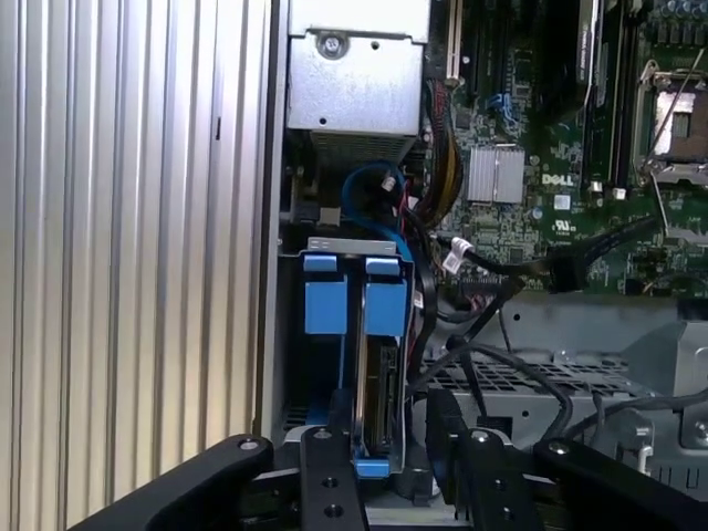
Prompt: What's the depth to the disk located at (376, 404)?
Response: About 22.6 cm

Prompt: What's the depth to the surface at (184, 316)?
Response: About 37.5 cm

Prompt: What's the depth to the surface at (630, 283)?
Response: About 35.9 cm

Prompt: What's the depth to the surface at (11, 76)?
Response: About 35.7 cm

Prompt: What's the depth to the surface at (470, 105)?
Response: About 34.8 cm

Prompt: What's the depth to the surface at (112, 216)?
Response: About 36.6 cm

